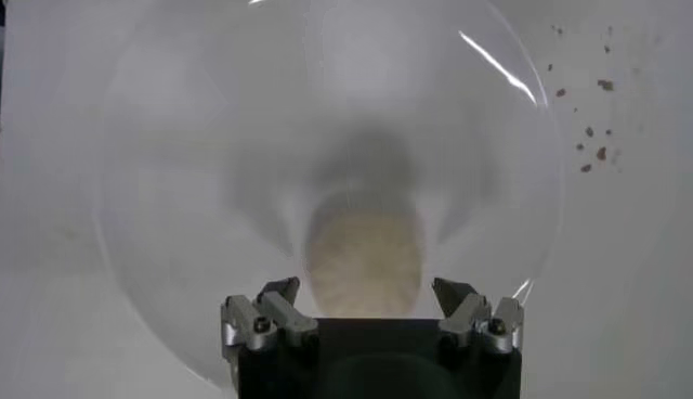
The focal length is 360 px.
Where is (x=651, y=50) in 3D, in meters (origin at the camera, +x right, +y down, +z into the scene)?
(0.254, -0.129, 0.301)

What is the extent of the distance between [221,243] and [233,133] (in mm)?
77

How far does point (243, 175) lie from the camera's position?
0.252 m

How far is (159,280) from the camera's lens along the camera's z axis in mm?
238

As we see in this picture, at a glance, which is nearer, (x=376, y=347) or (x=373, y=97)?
(x=376, y=347)

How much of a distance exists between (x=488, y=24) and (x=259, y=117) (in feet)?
0.574

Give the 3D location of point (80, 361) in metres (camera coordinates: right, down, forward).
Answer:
(-0.183, 0.107, 0.241)

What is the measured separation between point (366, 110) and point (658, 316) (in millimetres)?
302

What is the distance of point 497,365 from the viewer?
0.461ft

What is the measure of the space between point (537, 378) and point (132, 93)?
0.368 m

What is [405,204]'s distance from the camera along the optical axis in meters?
0.267

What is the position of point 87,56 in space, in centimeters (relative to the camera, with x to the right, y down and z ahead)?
(-18.0, -10.0, 24.3)

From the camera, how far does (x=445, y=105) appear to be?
0.269 meters

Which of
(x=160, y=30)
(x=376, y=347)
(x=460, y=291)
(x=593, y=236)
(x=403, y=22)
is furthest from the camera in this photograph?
(x=593, y=236)

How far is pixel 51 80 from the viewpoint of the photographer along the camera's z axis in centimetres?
24.0

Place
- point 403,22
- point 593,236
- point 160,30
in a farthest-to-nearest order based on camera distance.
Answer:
point 593,236 → point 403,22 → point 160,30

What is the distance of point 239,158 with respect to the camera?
0.824 ft

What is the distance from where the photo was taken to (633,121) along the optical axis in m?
0.299

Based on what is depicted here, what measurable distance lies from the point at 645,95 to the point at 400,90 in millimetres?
216

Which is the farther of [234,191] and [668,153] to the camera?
[668,153]

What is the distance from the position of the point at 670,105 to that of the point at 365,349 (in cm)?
34.1

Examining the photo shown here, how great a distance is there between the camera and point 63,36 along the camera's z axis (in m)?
0.241

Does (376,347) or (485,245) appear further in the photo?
(485,245)
